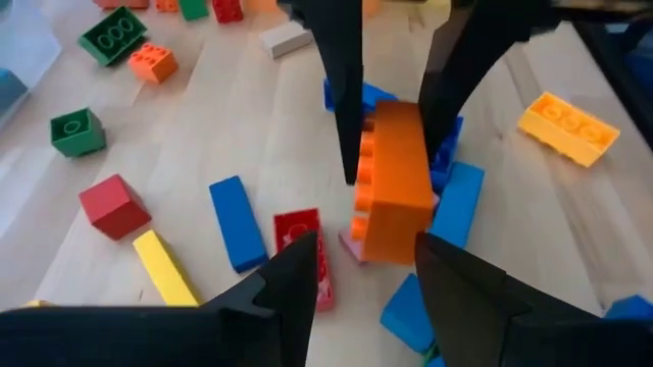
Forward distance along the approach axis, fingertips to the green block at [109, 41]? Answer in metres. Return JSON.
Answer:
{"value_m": 0.283}
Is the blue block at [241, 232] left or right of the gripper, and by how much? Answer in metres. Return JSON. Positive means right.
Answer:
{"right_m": -0.072}
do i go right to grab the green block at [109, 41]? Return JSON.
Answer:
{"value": false}
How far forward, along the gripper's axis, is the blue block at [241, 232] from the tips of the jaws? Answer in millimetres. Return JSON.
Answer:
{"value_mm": 109}
